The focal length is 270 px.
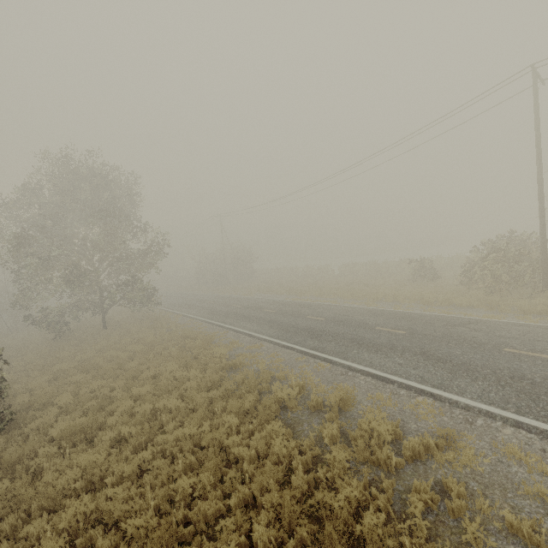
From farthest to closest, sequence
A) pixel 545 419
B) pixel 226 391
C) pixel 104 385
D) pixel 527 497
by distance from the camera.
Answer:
pixel 104 385, pixel 226 391, pixel 545 419, pixel 527 497

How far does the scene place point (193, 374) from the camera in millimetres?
11297

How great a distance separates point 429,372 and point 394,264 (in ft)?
88.0

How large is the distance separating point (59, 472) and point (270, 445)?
557cm

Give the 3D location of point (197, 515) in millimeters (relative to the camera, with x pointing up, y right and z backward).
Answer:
(-4607, -1460, -5219)

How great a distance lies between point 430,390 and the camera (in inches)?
311

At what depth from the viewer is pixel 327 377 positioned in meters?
9.91

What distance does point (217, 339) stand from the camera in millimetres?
16547

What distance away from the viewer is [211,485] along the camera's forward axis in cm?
589

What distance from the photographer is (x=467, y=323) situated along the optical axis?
40.8ft

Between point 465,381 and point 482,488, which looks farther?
point 465,381

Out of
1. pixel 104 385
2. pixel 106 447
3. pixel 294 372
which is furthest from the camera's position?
pixel 104 385

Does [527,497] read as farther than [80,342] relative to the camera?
No

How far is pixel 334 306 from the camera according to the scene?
1961 centimetres

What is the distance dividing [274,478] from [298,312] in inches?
522

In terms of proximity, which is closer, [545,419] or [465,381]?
[545,419]

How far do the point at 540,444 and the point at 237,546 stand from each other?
6296 mm

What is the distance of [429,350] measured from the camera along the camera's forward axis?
33.3 feet

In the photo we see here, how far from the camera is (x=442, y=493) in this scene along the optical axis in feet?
16.4

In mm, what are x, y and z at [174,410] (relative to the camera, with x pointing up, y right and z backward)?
(-4357, -3183, -8742)

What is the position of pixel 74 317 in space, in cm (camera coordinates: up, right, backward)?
(-402, -1850, -2547)

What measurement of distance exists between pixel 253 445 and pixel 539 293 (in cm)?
1701
